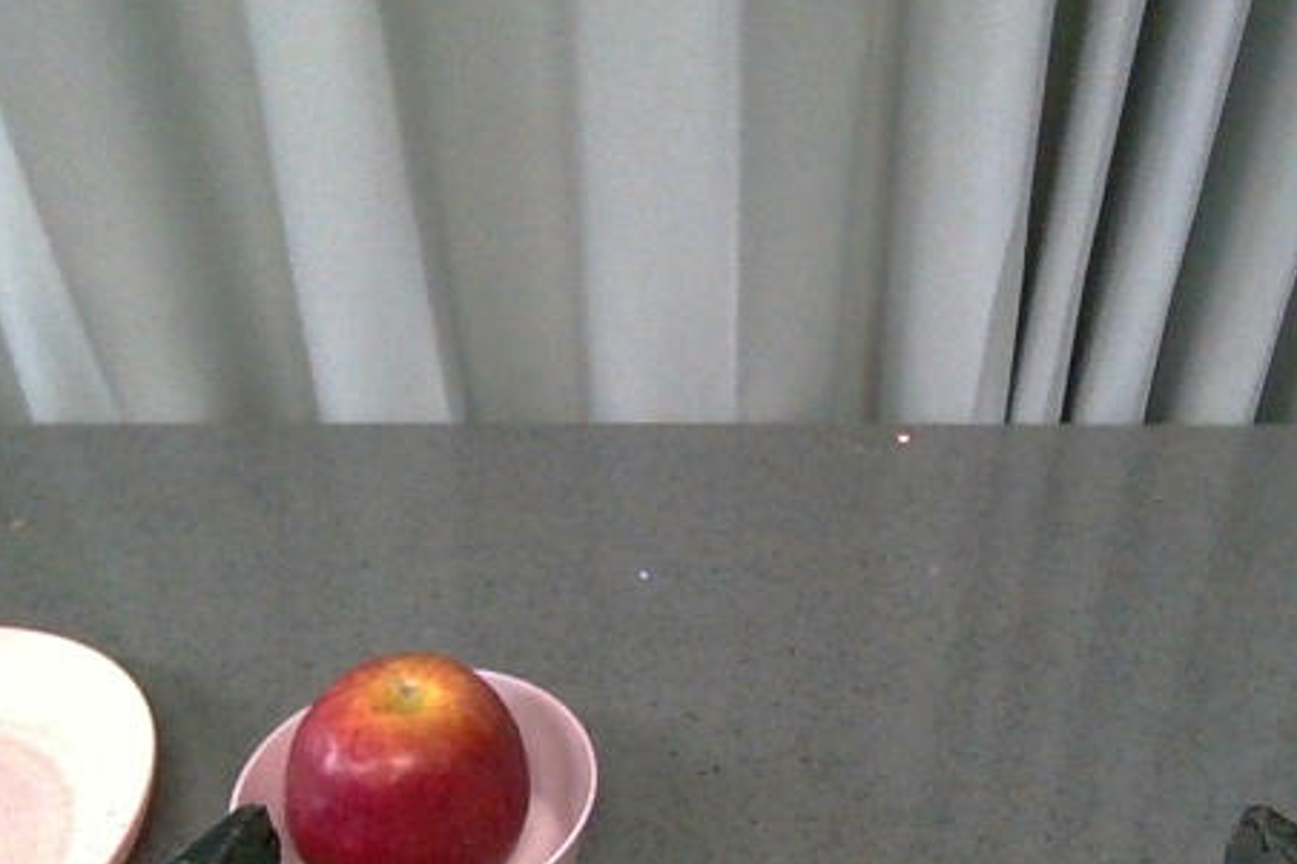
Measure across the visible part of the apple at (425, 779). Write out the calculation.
Real span ≈ 7.7 cm
Edges: (285, 779), (529, 779)
Span in the image = 529 − 285 = 244 px
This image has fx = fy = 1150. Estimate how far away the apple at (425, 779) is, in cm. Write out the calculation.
Depth = focal length × real span / span in the image = 1150 × 7.7 / 244 = 36.3 cm
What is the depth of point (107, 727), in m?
0.453
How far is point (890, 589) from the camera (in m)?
0.556
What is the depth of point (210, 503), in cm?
63.6
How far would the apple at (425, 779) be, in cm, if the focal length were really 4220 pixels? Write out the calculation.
Depth = focal length × real span / span in the image = 4220 × 7.7 / 244 = 133.2 cm
